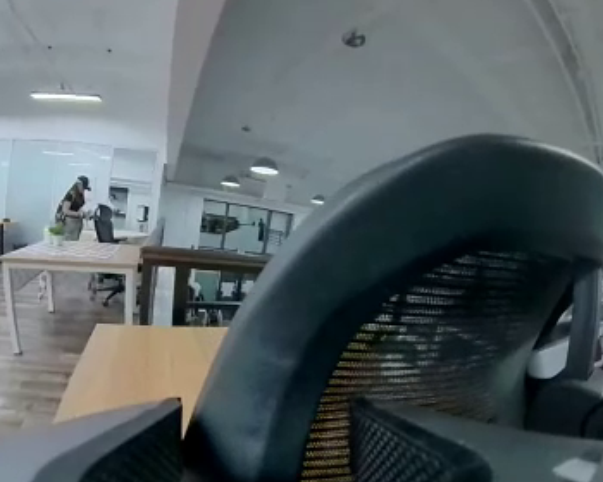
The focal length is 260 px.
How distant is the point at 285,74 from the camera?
10.900 ft

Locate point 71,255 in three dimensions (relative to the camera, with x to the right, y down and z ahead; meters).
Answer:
(-1.746, 0.064, 1.550)

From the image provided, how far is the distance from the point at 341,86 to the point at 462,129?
222.7cm

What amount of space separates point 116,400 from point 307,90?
13.705ft

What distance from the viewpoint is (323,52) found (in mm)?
2830

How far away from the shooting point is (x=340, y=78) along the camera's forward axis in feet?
10.876

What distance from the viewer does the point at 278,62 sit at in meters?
3.058

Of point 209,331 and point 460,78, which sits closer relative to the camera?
point 209,331

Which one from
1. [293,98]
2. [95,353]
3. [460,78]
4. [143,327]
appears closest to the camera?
[95,353]

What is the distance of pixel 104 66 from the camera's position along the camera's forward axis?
328.8cm

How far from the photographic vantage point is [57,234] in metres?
1.732

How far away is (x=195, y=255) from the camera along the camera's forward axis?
3.575 feet

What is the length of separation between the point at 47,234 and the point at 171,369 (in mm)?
2209

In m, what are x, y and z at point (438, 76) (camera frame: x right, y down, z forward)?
(1.750, -2.097, 2.936)

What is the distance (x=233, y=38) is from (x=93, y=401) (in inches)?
137.74

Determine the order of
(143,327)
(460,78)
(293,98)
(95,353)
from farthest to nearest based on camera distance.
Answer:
(293,98), (460,78), (143,327), (95,353)

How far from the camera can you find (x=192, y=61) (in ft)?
4.718

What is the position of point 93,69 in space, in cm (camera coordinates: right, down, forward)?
(-340.3, -309.8, 329.1)

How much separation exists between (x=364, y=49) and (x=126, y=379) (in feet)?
11.729

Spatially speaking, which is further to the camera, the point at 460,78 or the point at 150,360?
the point at 460,78

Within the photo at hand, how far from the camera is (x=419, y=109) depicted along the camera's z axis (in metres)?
3.779

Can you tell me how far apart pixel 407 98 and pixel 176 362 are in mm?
4265
